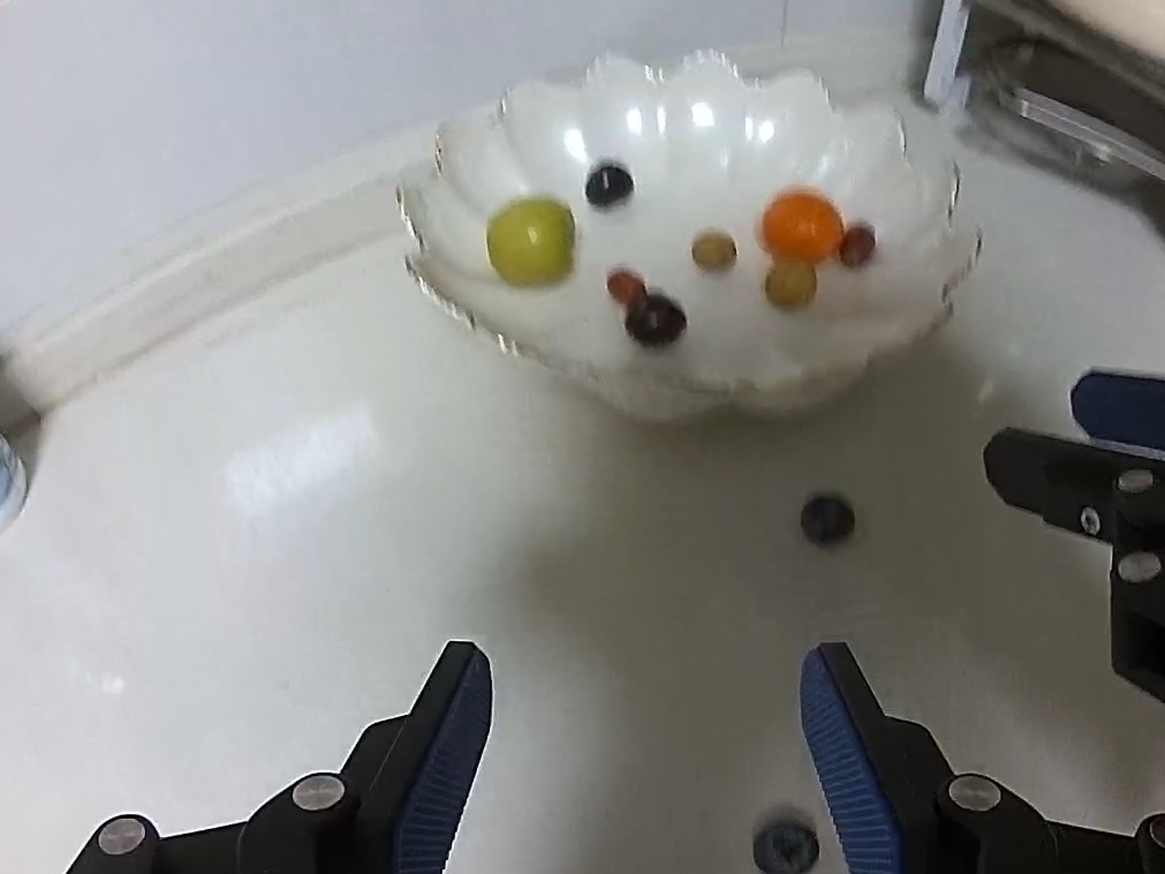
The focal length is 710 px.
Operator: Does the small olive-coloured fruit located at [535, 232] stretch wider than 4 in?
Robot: No
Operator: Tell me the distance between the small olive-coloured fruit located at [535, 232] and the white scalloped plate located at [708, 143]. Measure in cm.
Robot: Roughly 15.1 cm
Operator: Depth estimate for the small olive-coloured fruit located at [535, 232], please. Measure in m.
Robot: Roughly 0.333 m
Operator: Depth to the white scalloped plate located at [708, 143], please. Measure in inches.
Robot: Roughly 16.2 in
